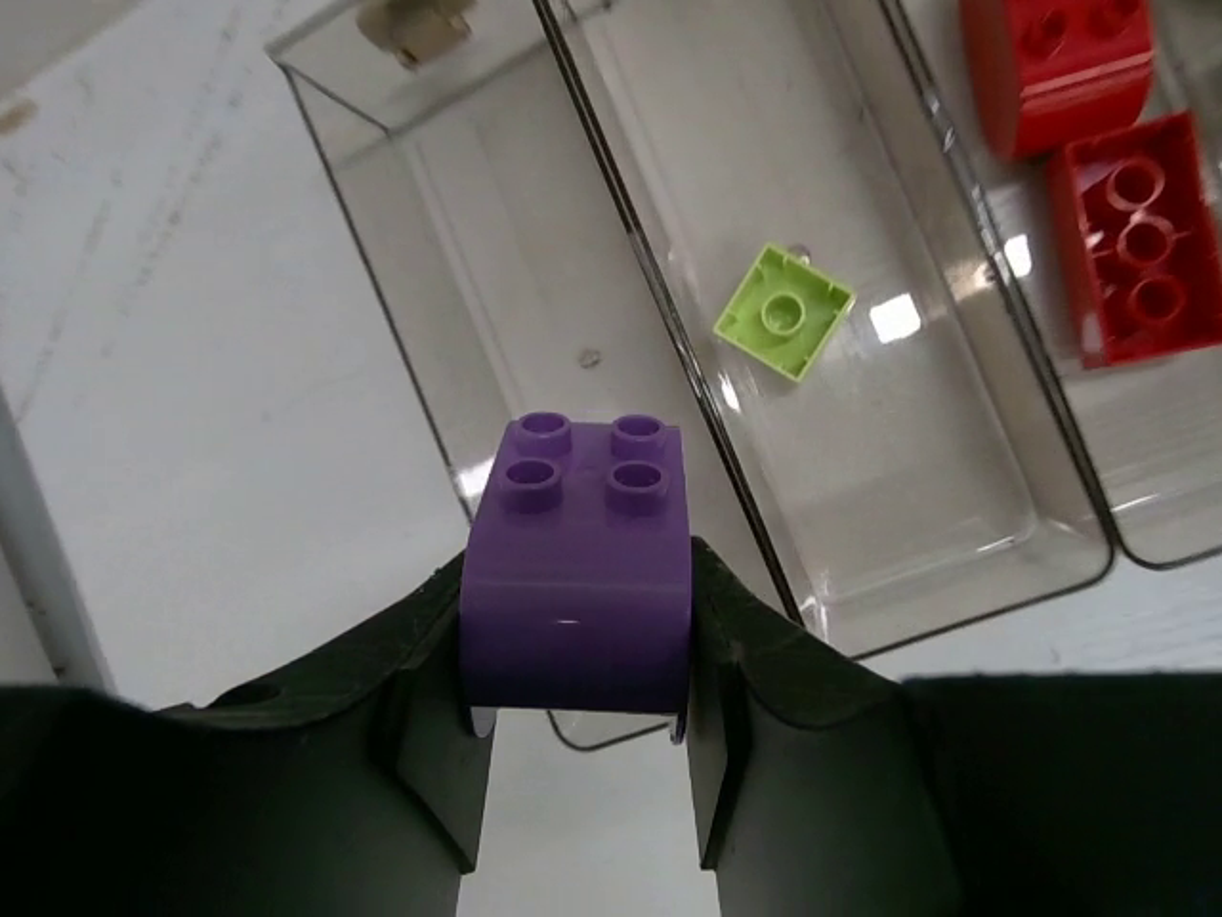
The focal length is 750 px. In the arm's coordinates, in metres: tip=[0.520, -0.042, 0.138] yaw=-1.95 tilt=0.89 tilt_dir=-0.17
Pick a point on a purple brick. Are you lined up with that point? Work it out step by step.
Purple brick: at (571, 574)
Where the gripper would land, going straight down: (684, 506)
Error right in the image ≈ 0.012 m, after correcting for the viewing angle (in raw pixels, the point is left of the landing spot)
Error up in the image ≈ 0.003 m
Image right, in the arm's axes = (cos(yaw), sin(yaw)) = (cos(-1.95), sin(-1.95)) = (-0.370, -0.929)
Image up, in the arm's axes = (-sin(yaw), cos(yaw)) = (0.929, -0.370)
Move = error right × image right + error up × image up = 0.012 × (-0.370, -0.929) + 0.003 × (0.929, -0.370) = (-0.002, -0.012) m
Target = tip + move = (0.520, -0.042) + (-0.002, -0.012) = (0.518, -0.054) m
Distance to move = √((-0.002)² + (-0.012)²) = 0.012 m
Lined up (within 0.02 m)? 0.012 < 0.02, so yes
